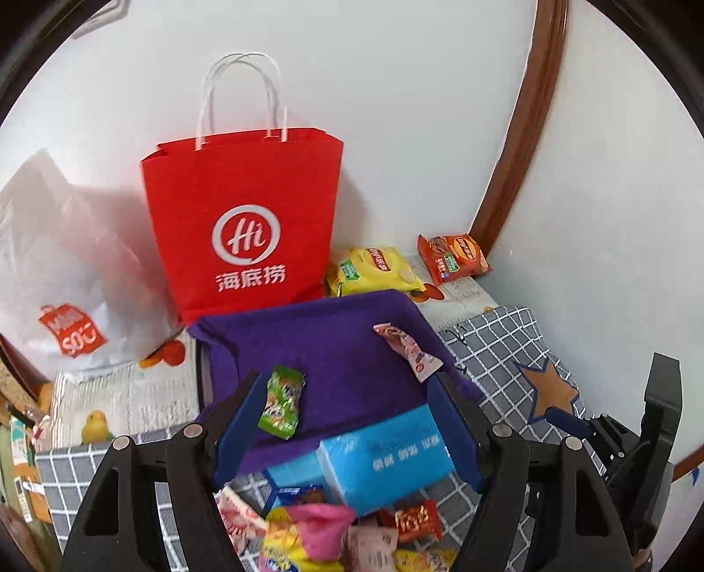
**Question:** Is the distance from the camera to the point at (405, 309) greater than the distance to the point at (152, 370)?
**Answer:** Yes.

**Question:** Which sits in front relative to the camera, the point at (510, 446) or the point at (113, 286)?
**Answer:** The point at (510, 446).

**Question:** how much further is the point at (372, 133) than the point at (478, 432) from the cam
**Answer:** 11.9 inches.

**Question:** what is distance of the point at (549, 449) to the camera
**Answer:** 2.4 inches.

